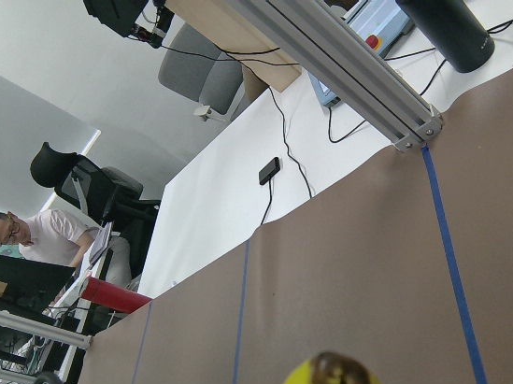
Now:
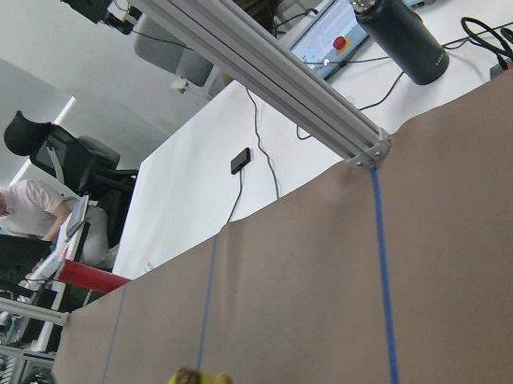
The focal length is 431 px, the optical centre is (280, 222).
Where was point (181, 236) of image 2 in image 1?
[209, 251]
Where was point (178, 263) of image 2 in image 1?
[208, 273]
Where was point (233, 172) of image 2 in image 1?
[261, 182]
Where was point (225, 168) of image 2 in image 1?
[253, 180]
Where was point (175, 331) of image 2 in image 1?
[206, 342]
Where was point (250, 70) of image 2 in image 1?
[296, 34]
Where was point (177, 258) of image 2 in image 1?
[206, 268]
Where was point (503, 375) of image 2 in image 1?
out of view
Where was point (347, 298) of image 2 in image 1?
[405, 287]
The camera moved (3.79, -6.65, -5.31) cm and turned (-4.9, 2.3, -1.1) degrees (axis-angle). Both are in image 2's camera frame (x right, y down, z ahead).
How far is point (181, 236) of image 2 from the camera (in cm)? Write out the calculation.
Same point in image 1: (209, 251)
Lens distortion: small
With the camera's turn undone = (209, 251) rotated by (4.9, -2.3, 1.1) degrees = (191, 213)
Shift in y = 213 − 236 = -23 px
Pixels from centre = 213 − 222 = -9 px
Depth = (focal length × move down − pixels from centre × move ahead) / shift = (431 × (-6.65) − (-9) × (-5.31)) / (-23) = (-2866.15 − 47.79) / (-23) = -2913.94 / (-23) = 126.7 cm
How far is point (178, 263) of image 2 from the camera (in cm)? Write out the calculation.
Same point in image 1: (208, 273)
Lens distortion: small
With the camera's turn undone = (208, 273) rotated by (4.9, -2.3, 1.1) degrees = (190, 235)
Shift in y = 235 − 263 = -28 px
Pixels from centre = 235 − 222 = 13 px
Depth = (focal length × move down − pixels from centre × move ahead) / shift = (431 × (-6.65) − 13 × (-5.31)) / (-28) = (-2866.15 − (-69.03)) / (-28) = -2797.12 / (-28) = 99.9 cm
